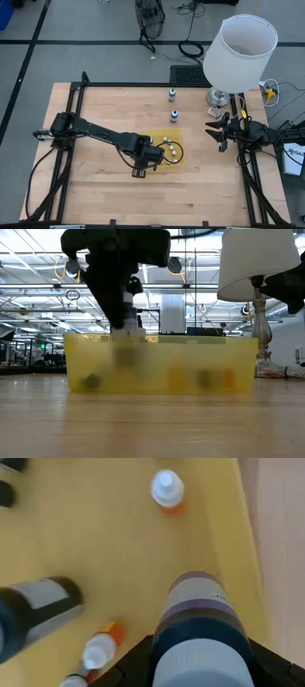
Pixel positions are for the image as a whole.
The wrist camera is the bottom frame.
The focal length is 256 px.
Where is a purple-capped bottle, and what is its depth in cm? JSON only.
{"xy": [201, 647], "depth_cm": 6.8}
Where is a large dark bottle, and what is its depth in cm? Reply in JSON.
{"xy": [0, 621], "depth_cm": 9.9}
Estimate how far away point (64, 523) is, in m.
0.175
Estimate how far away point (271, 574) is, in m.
0.172
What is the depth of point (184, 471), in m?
0.163
